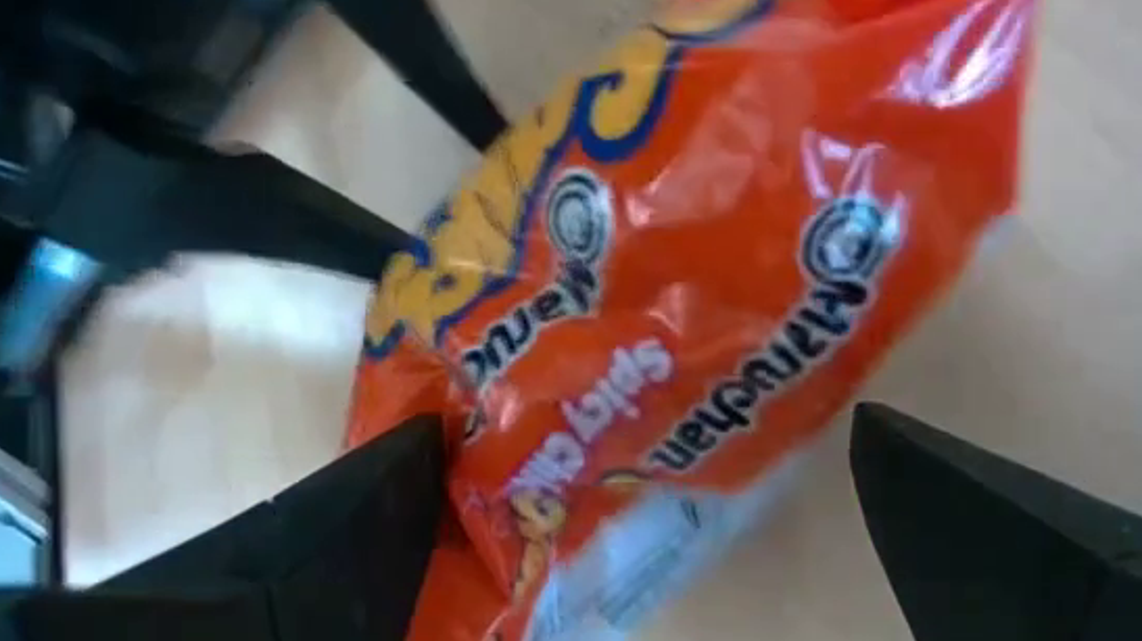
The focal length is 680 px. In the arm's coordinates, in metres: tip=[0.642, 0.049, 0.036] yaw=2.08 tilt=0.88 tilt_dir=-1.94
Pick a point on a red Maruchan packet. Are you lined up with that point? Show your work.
Red Maruchan packet: at (662, 280)
Going straight down, the gripper lands at: (648, 440)
Offset right in the picture: about 0.017 m
Offset up in the picture: about 0.018 m
Picture right, in the arm's axes = (cos(yaw), sin(yaw)) = (cos(2.08), sin(2.08)) = (-0.487, 0.873)
Picture up, in the arm's axes = (-sin(yaw), cos(yaw)) = (-0.873, -0.487)
Move = offset right * picture right + offset up * picture up = 0.017 * (-0.487, 0.873) + 0.018 * (-0.873, -0.487) = (-0.024, 0.006) m
New position = tip + move = (0.642, 0.049) + (-0.024, 0.006) = (0.618, 0.055) m
Length of the move = sqrt((-0.024)^2 + 0.006^2) = 0.025 m
Lined up (within 0.02 m)? 0.025 >= 0.02, so no
